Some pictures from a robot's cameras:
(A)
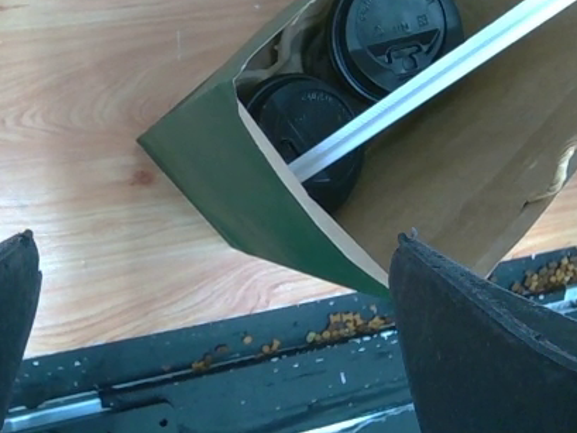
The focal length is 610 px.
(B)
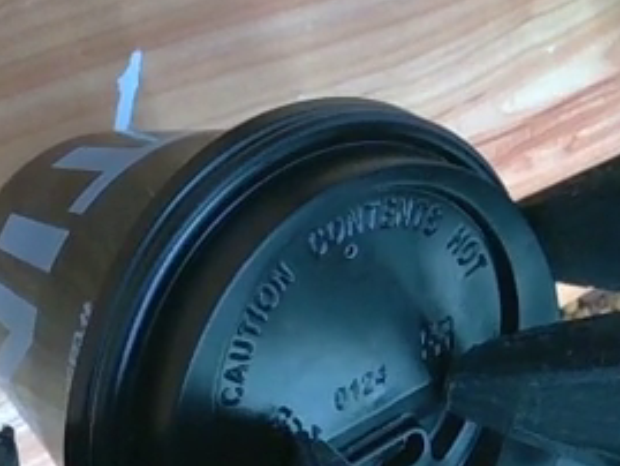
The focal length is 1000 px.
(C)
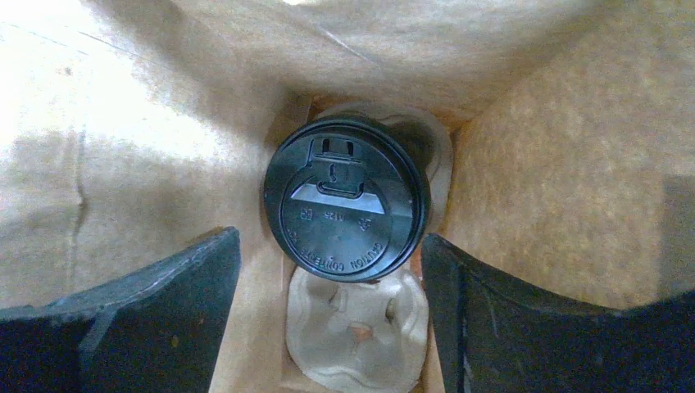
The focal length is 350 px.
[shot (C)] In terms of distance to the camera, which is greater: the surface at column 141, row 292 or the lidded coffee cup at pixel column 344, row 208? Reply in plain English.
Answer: That would be the lidded coffee cup at pixel column 344, row 208.
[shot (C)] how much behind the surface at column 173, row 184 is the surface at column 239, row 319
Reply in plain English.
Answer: I'd say 2.3 inches.
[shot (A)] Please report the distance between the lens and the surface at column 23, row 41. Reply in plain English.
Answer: Roughly 16.2 inches from the viewpoint.
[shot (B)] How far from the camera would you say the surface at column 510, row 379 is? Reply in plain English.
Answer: Looks like 5.9 inches.
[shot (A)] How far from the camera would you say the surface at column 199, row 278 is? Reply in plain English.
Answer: It's about 18.2 inches away.
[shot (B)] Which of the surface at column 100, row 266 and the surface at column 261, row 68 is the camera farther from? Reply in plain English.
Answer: The surface at column 261, row 68 lies farther out.
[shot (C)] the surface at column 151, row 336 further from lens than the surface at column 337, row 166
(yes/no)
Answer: No.
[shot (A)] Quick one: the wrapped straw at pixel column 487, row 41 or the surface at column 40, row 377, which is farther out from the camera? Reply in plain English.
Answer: Farther: the surface at column 40, row 377
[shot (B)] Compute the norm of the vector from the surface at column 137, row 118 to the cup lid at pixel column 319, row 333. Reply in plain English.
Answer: Close to 4.1 inches.
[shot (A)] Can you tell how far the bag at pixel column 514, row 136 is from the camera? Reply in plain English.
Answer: Approximately 11.2 inches.
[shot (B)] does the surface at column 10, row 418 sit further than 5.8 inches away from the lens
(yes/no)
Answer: Yes.
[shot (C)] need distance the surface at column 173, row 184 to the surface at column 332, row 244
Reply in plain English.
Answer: The distance is about 3.5 inches.
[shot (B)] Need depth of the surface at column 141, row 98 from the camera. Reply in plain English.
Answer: Depth: 9.1 inches.
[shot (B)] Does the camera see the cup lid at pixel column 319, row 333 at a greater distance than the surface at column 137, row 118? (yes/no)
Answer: No.
